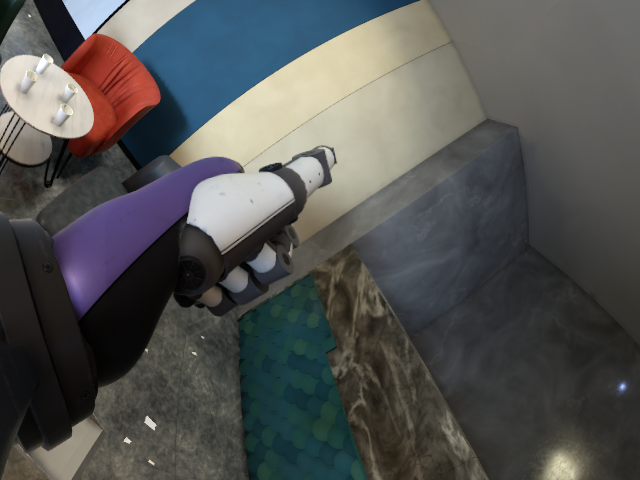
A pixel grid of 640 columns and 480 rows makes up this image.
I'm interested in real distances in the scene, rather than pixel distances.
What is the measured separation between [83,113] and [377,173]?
7.565 feet

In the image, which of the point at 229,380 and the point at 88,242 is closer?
the point at 88,242

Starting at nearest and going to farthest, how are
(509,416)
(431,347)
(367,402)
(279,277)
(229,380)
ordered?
(279,277) → (367,402) → (229,380) → (509,416) → (431,347)

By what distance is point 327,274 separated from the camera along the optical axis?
209.9 cm

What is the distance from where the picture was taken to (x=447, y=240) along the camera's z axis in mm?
2458

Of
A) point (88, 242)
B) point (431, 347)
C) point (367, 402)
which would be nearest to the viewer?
point (88, 242)

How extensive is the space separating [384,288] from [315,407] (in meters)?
1.47

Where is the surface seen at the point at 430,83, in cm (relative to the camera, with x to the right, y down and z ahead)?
(104.3, -147.8, 215.0)

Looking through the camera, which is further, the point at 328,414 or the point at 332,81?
the point at 332,81

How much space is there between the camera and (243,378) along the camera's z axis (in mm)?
1759

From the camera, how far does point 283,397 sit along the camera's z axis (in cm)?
148.3

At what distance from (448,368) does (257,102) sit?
325.0cm

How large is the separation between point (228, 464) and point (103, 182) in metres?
1.67

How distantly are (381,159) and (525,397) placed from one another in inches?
108.72

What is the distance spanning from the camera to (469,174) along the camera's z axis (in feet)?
7.00

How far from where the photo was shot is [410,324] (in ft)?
9.86

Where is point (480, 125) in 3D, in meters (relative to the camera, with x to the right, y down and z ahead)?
(1.669, -1.190, 2.338)

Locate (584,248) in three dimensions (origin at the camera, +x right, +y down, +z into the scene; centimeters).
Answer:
(266.1, 8.6, 183.9)

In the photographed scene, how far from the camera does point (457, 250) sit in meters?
2.57

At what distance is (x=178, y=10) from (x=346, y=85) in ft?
5.51

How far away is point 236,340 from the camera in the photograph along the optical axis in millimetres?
2086

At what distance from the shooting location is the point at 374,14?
5.976 feet

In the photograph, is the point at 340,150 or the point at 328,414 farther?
the point at 340,150
